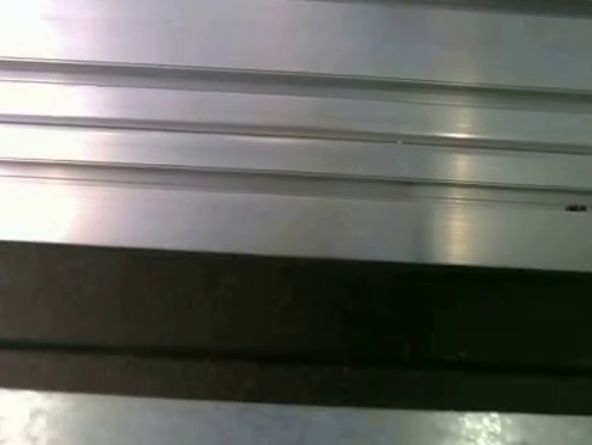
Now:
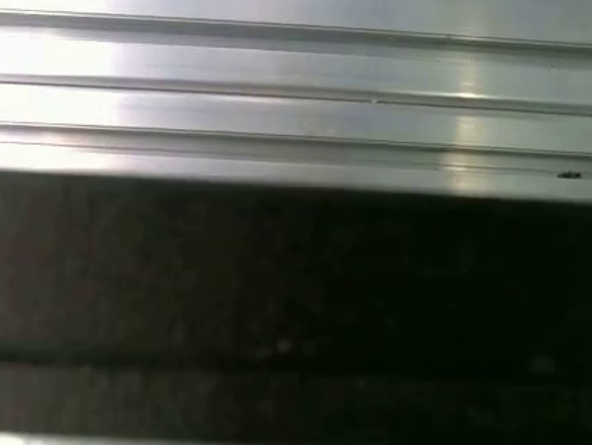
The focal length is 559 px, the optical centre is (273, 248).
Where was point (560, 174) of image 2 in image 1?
[567, 207]
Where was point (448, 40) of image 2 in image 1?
[455, 82]
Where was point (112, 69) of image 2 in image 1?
[120, 111]
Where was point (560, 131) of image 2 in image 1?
[566, 171]
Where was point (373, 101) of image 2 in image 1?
[382, 143]
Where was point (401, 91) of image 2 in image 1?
[410, 133]
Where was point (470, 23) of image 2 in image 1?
[476, 66]
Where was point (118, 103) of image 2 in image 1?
[127, 145]
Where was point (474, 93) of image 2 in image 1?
[484, 134]
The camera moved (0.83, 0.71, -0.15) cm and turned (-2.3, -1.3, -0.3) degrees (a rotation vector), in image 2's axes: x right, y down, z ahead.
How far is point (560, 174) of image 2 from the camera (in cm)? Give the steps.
In image 1: (567, 207)
Lens distortion: small
Without the rotation = (567, 207) rotated by (2.3, 1.3, 0.3) degrees = (585, 185)
Shift in x = 585 − 560 = 25 px
Pixels from centre = 585 − 273 = 312 px
Depth = (focal length × move right − pixels from centre × move ahead) ÷ shift = (559 × 0.83 − 312 × (-0.15)) ÷ 25 = (463.97 − (-46.8)) ÷ 25 = 510.77 ÷ 25 = 20.4 cm
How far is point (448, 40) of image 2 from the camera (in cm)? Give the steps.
In image 1: (455, 82)
Lens distortion: small
Without the rotation = (455, 82) rotated by (2.3, 1.3, 0.3) degrees = (473, 57)
Shift in x = 473 − 448 = 25 px
Pixels from centre = 473 − 273 = 200 px
Depth = (focal length × move right − pixels from centre × move ahead) ÷ shift = (559 × 0.83 − 200 × (-0.15)) ÷ 25 = (463.97 − (-30)) ÷ 25 = 493.97 ÷ 25 = 19.8 cm
